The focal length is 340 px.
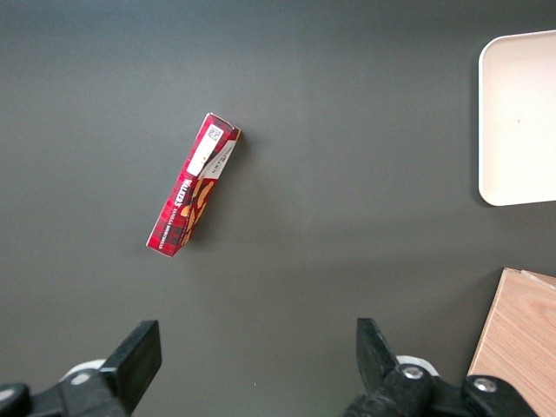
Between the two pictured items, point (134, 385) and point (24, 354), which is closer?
point (134, 385)

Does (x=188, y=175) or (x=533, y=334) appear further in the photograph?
(x=533, y=334)

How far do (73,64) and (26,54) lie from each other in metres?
0.07

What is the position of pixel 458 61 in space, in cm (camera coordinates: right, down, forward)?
(28.0, -23.9, 52.7)

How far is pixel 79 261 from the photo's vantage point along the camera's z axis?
22.89 inches

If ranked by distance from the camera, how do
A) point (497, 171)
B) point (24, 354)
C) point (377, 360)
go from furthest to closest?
point (24, 354) → point (497, 171) → point (377, 360)

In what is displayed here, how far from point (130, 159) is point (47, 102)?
15.8cm

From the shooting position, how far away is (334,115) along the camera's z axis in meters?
0.54

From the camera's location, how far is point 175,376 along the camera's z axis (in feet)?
2.04

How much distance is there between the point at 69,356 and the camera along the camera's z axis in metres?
0.62

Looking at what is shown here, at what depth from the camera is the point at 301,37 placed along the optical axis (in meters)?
0.52

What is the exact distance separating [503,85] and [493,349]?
0.43 metres

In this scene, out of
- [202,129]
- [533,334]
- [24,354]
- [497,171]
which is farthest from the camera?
[24,354]

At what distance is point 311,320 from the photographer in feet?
1.98

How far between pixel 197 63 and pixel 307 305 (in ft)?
1.45

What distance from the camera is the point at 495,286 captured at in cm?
58.7

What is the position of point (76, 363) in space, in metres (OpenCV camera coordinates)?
(-0.381, 0.280, 0.623)

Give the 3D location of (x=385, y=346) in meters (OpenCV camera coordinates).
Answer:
(0.036, 0.045, 0.114)

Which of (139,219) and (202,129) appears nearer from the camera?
(202,129)

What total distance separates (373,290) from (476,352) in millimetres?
218

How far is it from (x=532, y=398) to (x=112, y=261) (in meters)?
0.69

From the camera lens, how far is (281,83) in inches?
21.05

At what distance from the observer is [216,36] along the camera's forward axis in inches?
20.50
